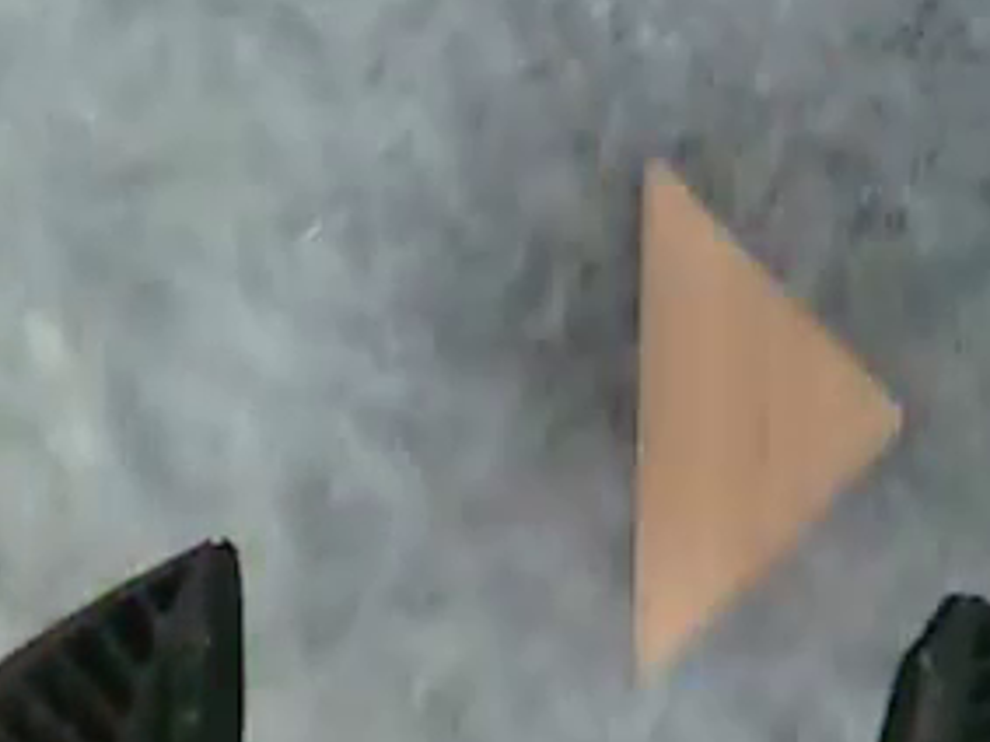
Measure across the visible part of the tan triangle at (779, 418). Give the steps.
Real size: about 2.5 cm
Edge pixels: (639, 416), (901, 421)
Apparent size = sqrt((901 - 639)^2 + (421 - 416)^2) = 262 px
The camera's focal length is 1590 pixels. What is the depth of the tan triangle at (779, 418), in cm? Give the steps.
Distance from the camera = focal length * real size / apparent size = 1590 * 2.5 / 262 = 15.2 cm
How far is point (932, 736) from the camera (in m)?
0.10
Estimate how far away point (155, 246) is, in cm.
15.9
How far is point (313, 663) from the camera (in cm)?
16.3
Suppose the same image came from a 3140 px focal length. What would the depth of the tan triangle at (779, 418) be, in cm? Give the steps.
Distance from the camera = focal length * real size / apparent size = 3140 * 2.5 / 262 = 30.0 cm
